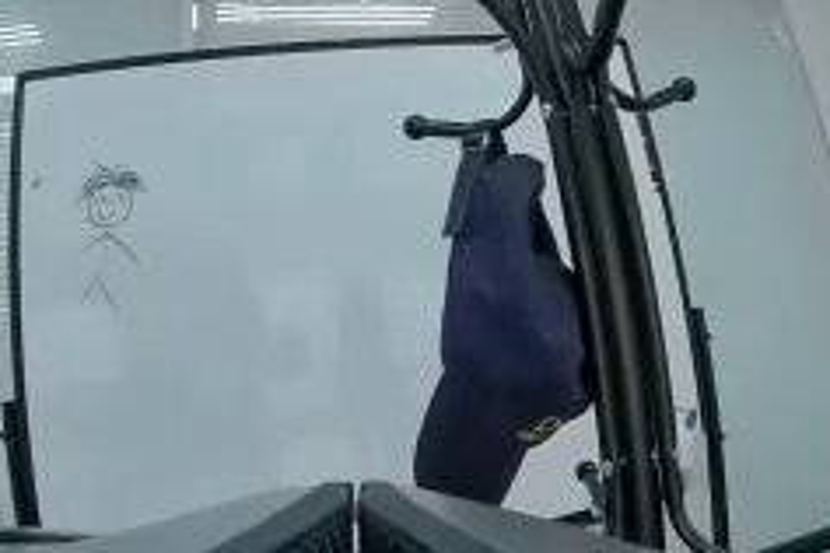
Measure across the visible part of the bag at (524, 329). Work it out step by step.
Physical span ≈ 8.8 cm
Edges: (443, 318), (582, 337)
Apparent span = √((582 - 443)² + (337 - 318)²) = 140 px
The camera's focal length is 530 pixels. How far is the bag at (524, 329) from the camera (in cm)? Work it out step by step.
Depth = focal length · physical span / apparent span = 530 · 8.8 / 140 = 33.3 cm
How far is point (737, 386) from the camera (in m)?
1.37
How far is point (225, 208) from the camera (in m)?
0.85
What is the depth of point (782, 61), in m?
1.66
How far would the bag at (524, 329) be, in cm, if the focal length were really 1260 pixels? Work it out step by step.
Depth = focal length · physical span / apparent span = 1260 · 8.8 / 140 = 79.2 cm
